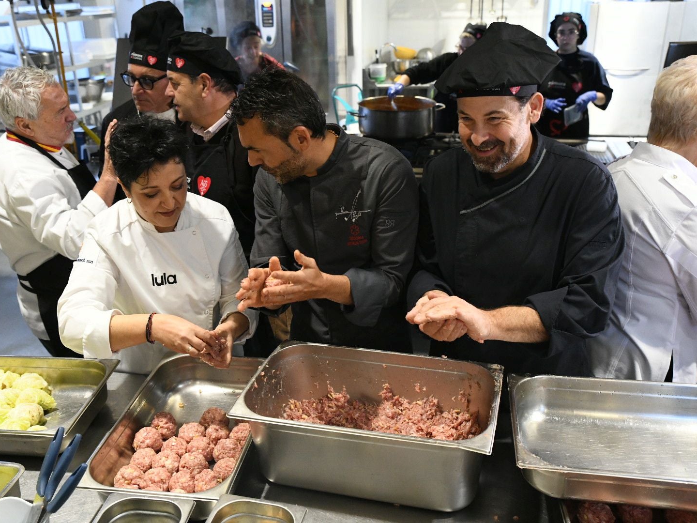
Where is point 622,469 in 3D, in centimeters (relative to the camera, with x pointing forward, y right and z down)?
(148, 67, 51)

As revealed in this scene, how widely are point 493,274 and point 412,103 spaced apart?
6.24ft

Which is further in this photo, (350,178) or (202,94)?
(202,94)

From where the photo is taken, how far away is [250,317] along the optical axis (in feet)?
6.41

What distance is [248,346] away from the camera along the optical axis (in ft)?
8.10

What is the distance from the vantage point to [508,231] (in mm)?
1760

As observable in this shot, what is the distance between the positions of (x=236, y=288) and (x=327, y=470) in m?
0.85

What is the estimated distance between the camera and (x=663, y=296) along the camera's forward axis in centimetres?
179

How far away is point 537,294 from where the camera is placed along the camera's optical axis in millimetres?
1699

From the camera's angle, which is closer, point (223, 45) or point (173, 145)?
point (173, 145)

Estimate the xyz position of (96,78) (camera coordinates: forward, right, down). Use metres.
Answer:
(6.82, -2.95, -2.13)

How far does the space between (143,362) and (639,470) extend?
1.55 m

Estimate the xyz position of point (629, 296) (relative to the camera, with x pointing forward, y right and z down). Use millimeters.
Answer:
(1818, 851, 105)

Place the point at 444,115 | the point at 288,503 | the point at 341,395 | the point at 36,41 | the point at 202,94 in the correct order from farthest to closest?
the point at 36,41 → the point at 444,115 → the point at 202,94 → the point at 341,395 → the point at 288,503

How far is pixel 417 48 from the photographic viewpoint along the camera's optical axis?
7.46 metres

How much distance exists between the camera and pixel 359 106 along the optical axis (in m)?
3.37

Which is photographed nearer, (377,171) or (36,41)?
(377,171)

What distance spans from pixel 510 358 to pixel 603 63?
6.05 metres

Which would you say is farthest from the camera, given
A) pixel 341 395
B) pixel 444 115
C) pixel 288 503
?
pixel 444 115

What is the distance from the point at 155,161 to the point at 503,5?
6.35m

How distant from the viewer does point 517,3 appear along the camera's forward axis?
6.98m

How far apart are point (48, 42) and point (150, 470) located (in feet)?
23.6

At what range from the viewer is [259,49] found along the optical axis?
15.8 ft
